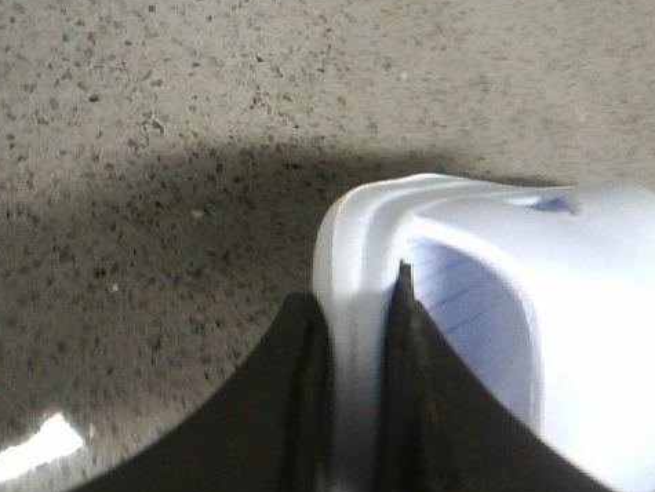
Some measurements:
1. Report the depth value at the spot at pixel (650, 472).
219 millimetres
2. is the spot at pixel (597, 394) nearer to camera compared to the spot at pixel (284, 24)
yes
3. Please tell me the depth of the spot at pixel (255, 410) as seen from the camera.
82 millimetres
